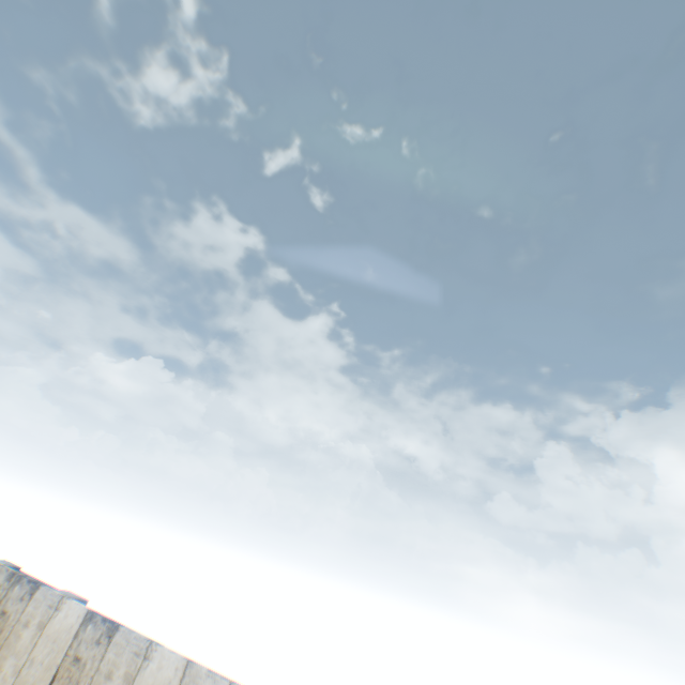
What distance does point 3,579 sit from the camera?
10.7 metres

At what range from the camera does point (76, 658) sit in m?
8.38

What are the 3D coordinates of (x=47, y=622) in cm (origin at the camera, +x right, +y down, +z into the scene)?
(-798, 757, 927)

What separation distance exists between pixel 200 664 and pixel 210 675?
0.42 m

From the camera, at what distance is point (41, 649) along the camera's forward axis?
8859mm

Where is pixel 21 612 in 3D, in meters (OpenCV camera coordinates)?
(-9.11, 7.68, 9.73)

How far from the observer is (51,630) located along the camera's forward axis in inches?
357

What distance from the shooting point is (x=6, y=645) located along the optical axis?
30.4 feet

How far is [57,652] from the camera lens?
8656 mm

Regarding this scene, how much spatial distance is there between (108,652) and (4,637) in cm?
399

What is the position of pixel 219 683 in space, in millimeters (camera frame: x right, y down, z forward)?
(-2513, 6991, 7023)

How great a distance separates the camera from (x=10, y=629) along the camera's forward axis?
31.3 feet

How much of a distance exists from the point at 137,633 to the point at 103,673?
96 cm

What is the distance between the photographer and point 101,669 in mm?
8023

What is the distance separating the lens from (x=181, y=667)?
745 cm

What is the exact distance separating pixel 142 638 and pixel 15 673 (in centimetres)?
389

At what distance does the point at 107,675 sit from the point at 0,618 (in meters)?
4.89

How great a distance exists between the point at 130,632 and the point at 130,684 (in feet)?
3.30

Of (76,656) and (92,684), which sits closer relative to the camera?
(92,684)
